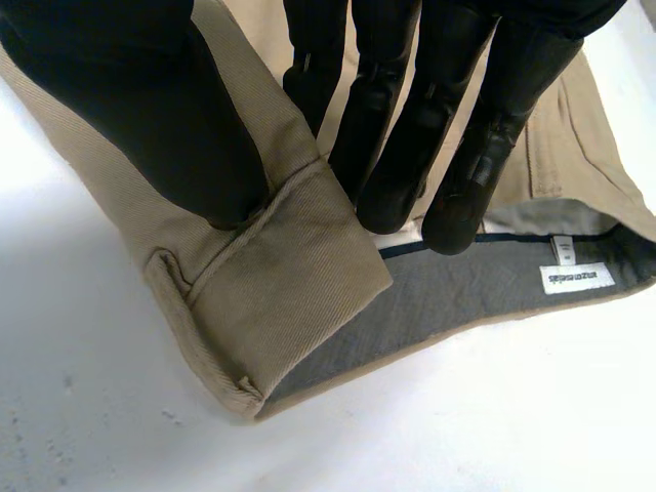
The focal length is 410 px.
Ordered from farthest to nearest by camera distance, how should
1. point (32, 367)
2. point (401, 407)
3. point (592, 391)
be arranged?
1. point (592, 391)
2. point (401, 407)
3. point (32, 367)

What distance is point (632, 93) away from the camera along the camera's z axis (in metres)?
0.44

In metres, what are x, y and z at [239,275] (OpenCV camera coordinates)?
(-0.025, 0.010, 0.120)

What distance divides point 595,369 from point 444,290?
127 mm

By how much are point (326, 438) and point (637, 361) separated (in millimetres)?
244

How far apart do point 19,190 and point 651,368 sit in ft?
1.23

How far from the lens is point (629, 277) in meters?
0.28

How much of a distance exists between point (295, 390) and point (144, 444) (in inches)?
2.07

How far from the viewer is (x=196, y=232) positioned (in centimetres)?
12.5

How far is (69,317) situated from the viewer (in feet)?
0.41

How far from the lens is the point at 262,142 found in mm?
122

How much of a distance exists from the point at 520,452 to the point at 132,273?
0.638 ft

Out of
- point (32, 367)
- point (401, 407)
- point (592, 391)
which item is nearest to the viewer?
point (32, 367)

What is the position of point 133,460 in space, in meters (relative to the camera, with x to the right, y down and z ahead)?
(-0.058, 0.066, 0.121)

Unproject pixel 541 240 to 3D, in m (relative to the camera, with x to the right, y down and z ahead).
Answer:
(0.138, -0.002, 0.255)

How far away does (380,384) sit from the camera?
16.9 cm

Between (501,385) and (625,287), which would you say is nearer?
(501,385)

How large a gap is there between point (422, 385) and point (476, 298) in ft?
0.19

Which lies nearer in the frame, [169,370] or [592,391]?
[169,370]

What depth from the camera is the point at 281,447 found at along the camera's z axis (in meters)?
0.14

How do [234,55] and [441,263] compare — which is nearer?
[234,55]

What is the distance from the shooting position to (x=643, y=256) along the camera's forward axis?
0.28m

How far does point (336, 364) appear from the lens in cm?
16.2
